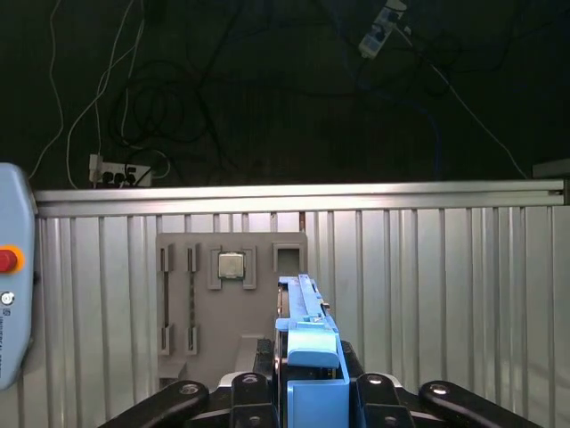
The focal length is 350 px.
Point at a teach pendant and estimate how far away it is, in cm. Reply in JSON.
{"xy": [13, 285], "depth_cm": 44.9}
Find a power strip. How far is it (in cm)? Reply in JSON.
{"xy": [120, 172], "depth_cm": 130.3}
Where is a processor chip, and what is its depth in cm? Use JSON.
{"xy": [232, 264], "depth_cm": 47.1}
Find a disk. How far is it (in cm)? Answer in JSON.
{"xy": [307, 352], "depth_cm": 12.2}
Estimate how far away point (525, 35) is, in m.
1.354
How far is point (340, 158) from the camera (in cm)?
134.1
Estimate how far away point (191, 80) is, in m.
1.322
